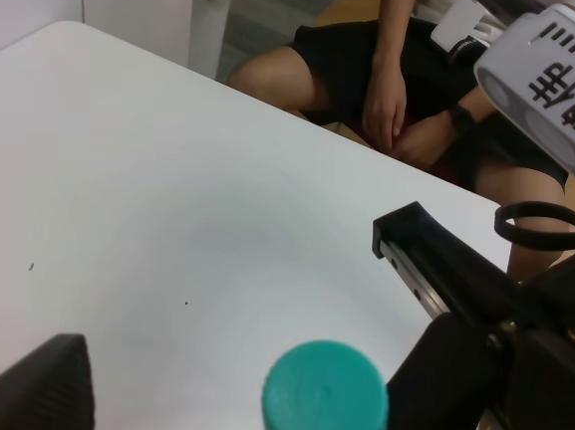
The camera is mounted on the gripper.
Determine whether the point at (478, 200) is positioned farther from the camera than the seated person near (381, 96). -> No
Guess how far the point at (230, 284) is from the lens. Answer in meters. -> The camera is 0.48 m from the point at (230, 284).
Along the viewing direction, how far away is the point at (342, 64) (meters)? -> It's roughly 1.14 m from the lens.
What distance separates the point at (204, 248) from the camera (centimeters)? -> I'd estimate 50 cm.
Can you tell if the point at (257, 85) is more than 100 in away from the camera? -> No
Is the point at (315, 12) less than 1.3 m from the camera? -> No
